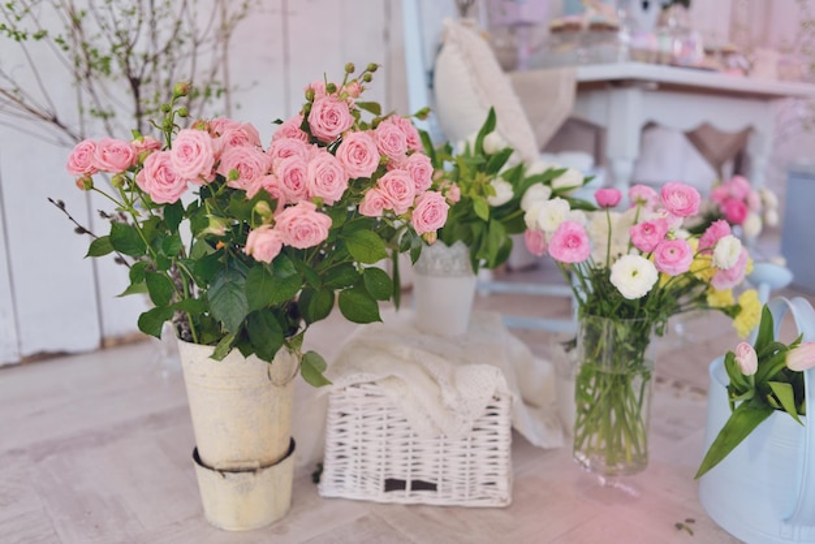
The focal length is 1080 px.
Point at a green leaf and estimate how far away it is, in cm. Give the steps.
Location: (733, 434)
Opposite edges: (694, 476), (759, 406)
Span in pixels = √((759 - 694)² + (476 - 406)²) = 96 px
Actual span ≈ 14.8 cm
Distance from the camera = focal length · actual span / span in pixels = 1080 · 14.8 / 96 = 166.5 cm
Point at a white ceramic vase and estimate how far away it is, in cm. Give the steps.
Location: (241, 435)
Opposite edges: (232, 352), (251, 529)
Span in pixels = √((251 - 232)² + (529 - 352)²) = 178 px
Actual span ≈ 28.1 cm
Distance from the camera = focal length · actual span / span in pixels = 1080 · 28.1 / 178 = 170.5 cm
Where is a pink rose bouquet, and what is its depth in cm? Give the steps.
Location: (264, 216)
Opposite edges: (93, 240), (440, 197)
Span in pixels = √((440 - 93)² + (240 - 197)²) = 350 px
Actual span ≈ 51.2 cm
Distance from the camera = focal length · actual span / span in pixels = 1080 · 51.2 / 350 = 158.0 cm
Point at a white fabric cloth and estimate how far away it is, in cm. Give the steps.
Location: (453, 375)
Opposite edges: (341, 349), (555, 401)
Span in pixels = √((555 - 341)² + (401 - 349)²) = 220 px
Actual span ≈ 38.4 cm
Distance from the camera = focal length · actual span / span in pixels = 1080 · 38.4 / 220 = 188.5 cm
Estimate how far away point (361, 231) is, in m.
1.595
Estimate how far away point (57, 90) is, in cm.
248.9
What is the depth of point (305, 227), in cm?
145.9
